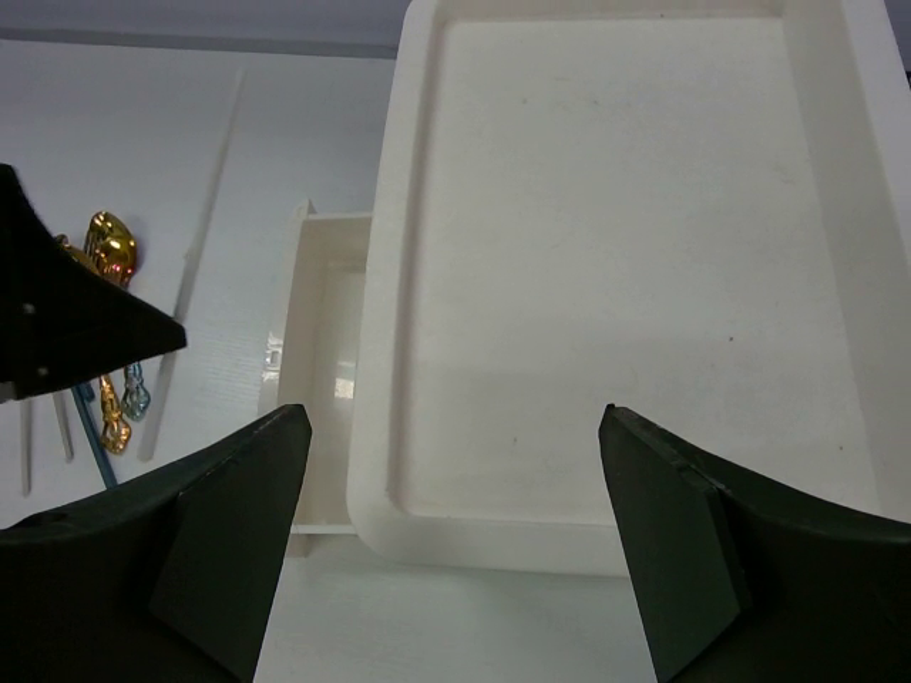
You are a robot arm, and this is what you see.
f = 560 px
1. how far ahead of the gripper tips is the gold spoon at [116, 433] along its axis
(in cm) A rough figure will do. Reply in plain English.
Something like 16 cm.
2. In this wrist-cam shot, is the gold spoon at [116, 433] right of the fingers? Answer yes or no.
No.
